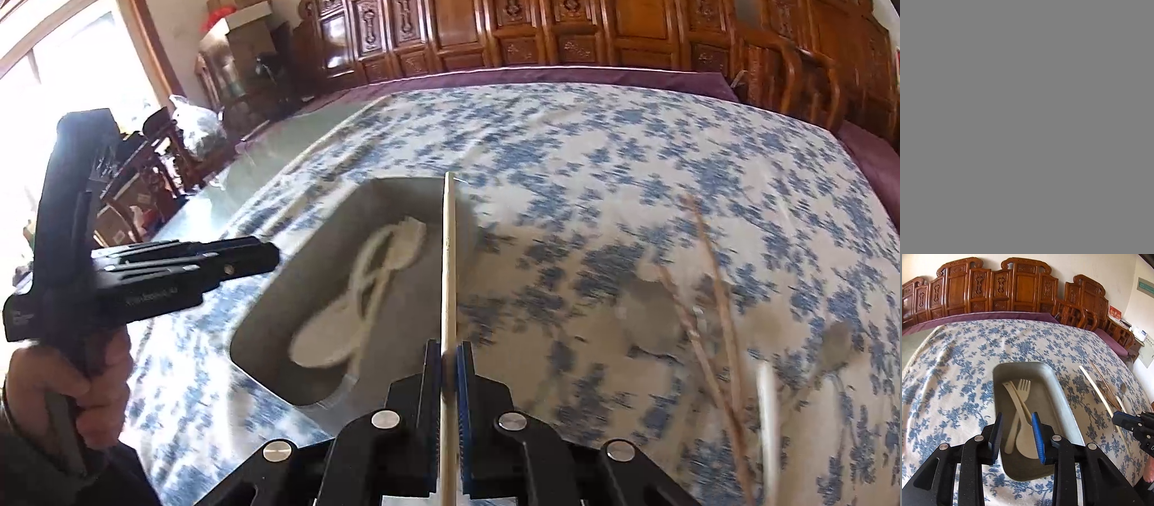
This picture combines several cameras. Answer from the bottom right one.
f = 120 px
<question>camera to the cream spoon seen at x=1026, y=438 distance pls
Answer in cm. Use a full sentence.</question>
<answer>The cream spoon seen at x=1026, y=438 is at a depth of 18.5 cm.</answer>
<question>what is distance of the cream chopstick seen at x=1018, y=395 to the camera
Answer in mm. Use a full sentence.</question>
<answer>The depth of the cream chopstick seen at x=1018, y=395 is 241 mm.</answer>
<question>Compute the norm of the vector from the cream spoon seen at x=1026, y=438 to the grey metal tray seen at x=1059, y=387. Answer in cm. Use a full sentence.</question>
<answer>From the cream spoon seen at x=1026, y=438 to the grey metal tray seen at x=1059, y=387 it is 10.8 cm.</answer>
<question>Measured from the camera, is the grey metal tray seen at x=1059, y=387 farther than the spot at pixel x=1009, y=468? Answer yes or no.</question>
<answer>yes</answer>
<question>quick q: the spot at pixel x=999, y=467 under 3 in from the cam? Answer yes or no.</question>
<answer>no</answer>
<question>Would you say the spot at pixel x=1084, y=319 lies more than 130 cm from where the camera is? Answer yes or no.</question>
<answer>no</answer>
